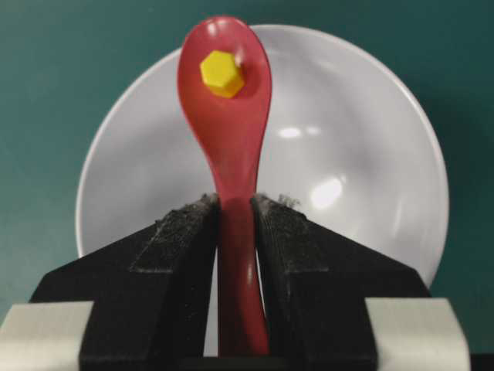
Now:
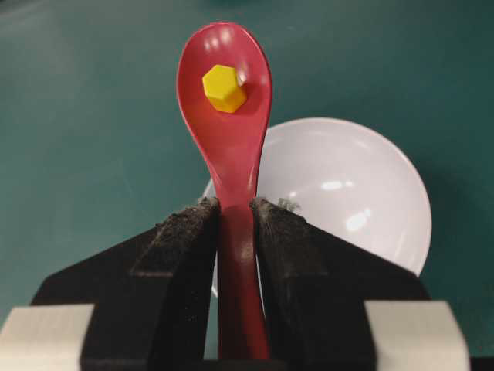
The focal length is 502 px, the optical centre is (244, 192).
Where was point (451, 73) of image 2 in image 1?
out of view
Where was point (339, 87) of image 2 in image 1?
out of view
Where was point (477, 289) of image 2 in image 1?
out of view
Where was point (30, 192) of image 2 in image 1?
out of view
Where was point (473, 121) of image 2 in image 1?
[489, 28]
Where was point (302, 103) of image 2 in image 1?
[247, 17]
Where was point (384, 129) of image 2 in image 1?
[363, 47]
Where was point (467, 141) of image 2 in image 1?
[482, 57]
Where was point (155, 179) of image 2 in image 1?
[50, 139]
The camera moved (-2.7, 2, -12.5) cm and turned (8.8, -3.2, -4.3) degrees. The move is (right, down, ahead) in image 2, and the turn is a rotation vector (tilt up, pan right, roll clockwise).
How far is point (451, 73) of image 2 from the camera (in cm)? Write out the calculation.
Same point in image 1: out of view, so can't triangulate
Depth ≈ 44.4 cm
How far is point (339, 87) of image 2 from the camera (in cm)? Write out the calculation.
Same point in image 1: out of view, so can't triangulate
Depth ≈ 46.9 cm
